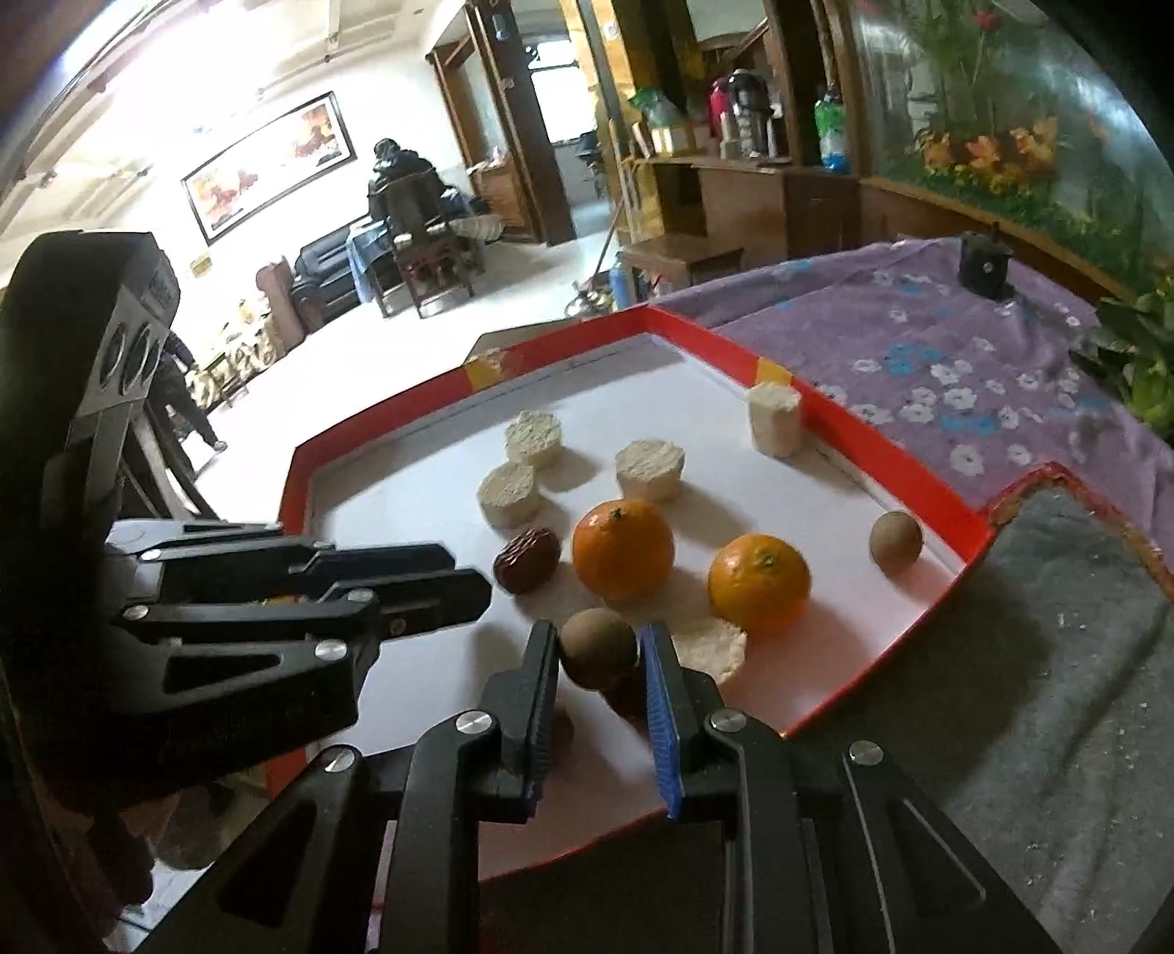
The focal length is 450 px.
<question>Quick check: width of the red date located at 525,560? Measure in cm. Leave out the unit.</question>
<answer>2.8</answer>
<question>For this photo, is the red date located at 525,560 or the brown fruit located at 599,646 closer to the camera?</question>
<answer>brown fruit</answer>
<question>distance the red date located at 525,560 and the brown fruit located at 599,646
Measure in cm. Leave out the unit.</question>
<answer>5.7</answer>
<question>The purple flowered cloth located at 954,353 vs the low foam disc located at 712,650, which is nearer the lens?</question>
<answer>low foam disc</answer>
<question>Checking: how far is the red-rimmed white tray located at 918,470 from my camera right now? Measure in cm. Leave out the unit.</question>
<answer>14.6</answer>
